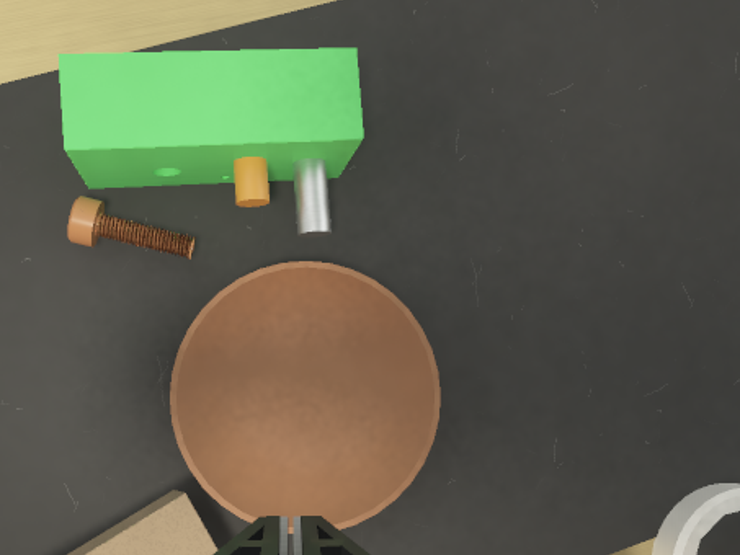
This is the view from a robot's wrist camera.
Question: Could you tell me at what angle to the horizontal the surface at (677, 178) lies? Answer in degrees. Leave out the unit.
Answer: 0

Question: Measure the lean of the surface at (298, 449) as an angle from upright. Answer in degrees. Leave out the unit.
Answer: 90

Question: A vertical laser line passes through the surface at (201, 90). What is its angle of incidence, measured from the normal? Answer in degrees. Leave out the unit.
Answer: 0

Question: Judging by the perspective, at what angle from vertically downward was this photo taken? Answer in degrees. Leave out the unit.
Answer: 15

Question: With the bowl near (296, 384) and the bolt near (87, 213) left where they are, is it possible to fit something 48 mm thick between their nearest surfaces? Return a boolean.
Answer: False

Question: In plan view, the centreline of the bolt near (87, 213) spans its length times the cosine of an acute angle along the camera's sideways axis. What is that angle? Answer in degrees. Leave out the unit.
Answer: 13

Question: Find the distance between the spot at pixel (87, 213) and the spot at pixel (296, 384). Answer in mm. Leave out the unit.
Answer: 131

